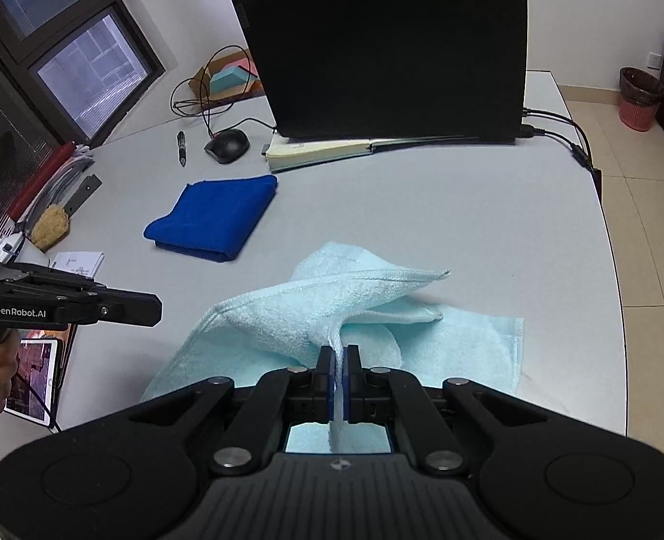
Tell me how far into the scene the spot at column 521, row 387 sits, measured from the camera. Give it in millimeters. Somewhere near 242 mm.
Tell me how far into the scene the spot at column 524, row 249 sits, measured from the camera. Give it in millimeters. Somewhere near 305 mm.
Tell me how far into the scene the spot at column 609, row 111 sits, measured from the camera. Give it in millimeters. Somewhere near 1307 mm.
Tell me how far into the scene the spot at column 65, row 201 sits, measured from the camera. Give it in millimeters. Somewhere near 733 mm.
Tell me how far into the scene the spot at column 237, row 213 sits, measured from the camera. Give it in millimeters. Somewhere near 422 mm.
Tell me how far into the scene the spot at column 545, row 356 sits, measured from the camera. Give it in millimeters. Somewhere near 247 mm.
